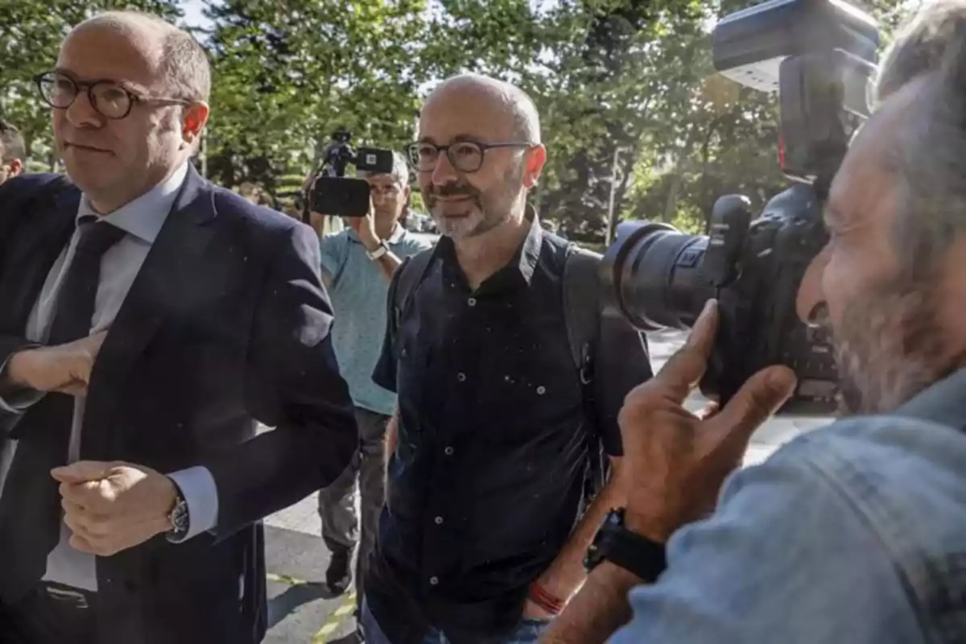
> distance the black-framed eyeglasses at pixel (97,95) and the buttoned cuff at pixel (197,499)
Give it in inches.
18.6
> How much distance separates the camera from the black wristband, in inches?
41.3
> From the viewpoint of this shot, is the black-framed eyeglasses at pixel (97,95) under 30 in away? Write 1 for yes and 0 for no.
0
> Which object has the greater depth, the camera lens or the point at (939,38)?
camera lens
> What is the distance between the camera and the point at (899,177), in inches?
35.0
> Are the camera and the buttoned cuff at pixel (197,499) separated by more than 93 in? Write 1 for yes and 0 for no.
0
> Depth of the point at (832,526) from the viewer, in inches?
32.0
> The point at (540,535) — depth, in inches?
64.4
